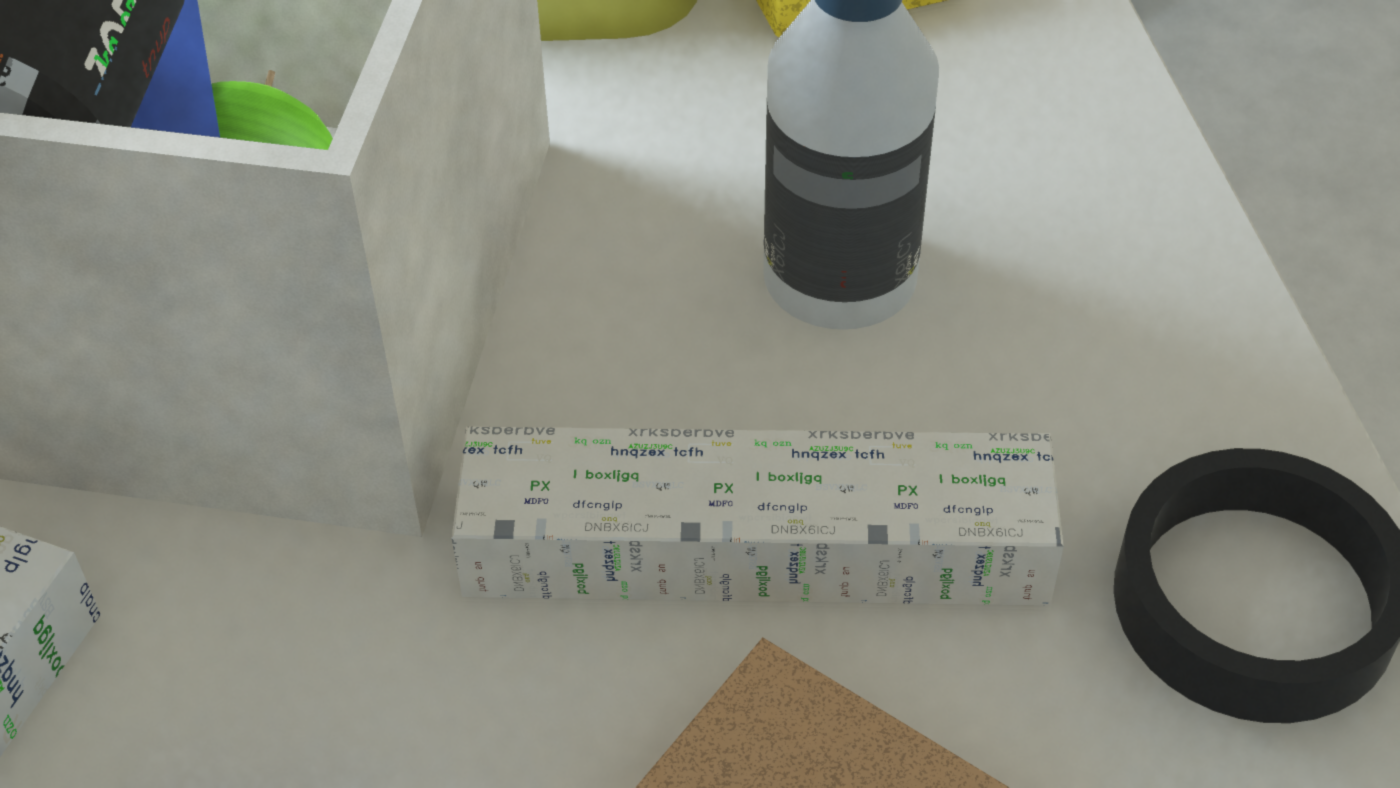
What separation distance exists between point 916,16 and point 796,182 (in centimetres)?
19.6

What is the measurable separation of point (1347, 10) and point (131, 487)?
5.263 feet

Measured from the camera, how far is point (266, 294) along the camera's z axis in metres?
0.594

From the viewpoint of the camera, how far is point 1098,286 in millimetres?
751

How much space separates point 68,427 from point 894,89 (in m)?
0.298

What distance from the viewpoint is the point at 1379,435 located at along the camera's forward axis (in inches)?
64.40

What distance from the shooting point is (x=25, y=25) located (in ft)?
1.885

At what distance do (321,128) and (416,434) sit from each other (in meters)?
0.116

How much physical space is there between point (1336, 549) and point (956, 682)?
14.2 centimetres

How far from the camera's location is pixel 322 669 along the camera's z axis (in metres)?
0.645

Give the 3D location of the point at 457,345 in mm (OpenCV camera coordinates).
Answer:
(-85, -17, 695)

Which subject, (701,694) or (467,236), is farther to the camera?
(467,236)

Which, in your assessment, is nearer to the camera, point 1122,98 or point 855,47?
point 855,47

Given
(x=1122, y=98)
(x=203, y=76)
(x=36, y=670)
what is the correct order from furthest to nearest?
(x=1122, y=98), (x=203, y=76), (x=36, y=670)

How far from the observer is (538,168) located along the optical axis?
790 millimetres

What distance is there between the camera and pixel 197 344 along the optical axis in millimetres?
619

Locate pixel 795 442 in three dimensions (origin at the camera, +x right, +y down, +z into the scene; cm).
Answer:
(3.2, 1.6, 65.9)

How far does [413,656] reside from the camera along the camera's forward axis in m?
0.648

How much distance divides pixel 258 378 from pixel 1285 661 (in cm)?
33.3

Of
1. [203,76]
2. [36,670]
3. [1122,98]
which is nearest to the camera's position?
[36,670]

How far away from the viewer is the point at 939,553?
0.636 meters

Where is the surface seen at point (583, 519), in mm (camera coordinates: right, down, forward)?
(-38, 40, 640)
